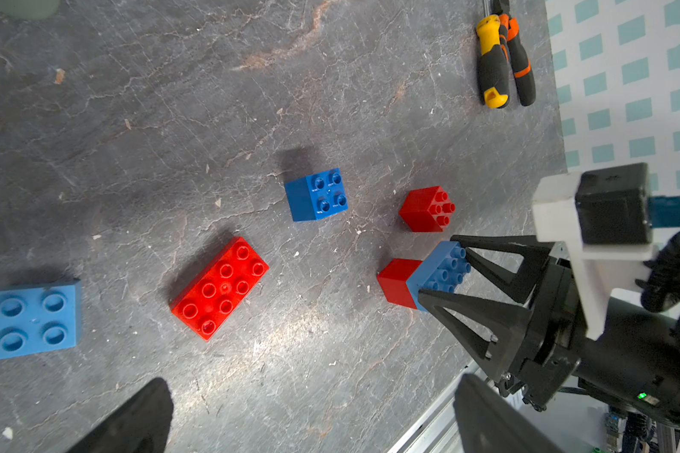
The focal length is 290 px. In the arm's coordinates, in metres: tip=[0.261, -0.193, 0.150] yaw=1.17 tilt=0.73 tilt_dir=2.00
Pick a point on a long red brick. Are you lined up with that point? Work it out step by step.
Long red brick: at (218, 287)
Where the gripper would land if it went straight down: (221, 320)
Offset right in the image ≈ -0.002 m
Offset up in the image ≈ 0.022 m
Image right, in the arm's axes = (cos(yaw), sin(yaw)) = (cos(1.17), sin(1.17)) = (0.390, 0.921)
Image up, in the arm's axes = (-sin(yaw), cos(yaw)) = (-0.921, 0.390)
Move = offset right · image right + offset up · image up = -0.002 · (0.390, 0.921) + 0.022 · (-0.921, 0.390) = (-0.021, 0.007) m
New position = tip + move = (0.261, -0.193) + (-0.021, 0.007) = (0.240, -0.186) m
Length of the move = √((-0.021)² + 0.007²) = 0.022 m
Lined up (within 0.02 m)? 0.022 ≥ 0.02, so no
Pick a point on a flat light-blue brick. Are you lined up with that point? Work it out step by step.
Flat light-blue brick: at (37, 317)
Where the gripper would land if it went straight down: (221, 320)
Offset right in the image ≈ -0.094 m
Offset up in the image ≈ 0.014 m
Image right, in the arm's axes = (cos(yaw), sin(yaw)) = (cos(1.17), sin(1.17)) = (0.390, 0.921)
Image up, in the arm's axes = (-sin(yaw), cos(yaw)) = (-0.921, 0.390)
Move = offset right · image right + offset up · image up = -0.094 · (0.390, 0.921) + 0.014 · (-0.921, 0.390) = (-0.050, -0.081) m
New position = tip + move = (0.261, -0.193) + (-0.050, -0.081) = (0.211, -0.274) m
Length of the move = √((-0.050)² + (-0.081)²) = 0.095 m
Lined up (within 0.02 m)? 0.095 ≥ 0.02, so no
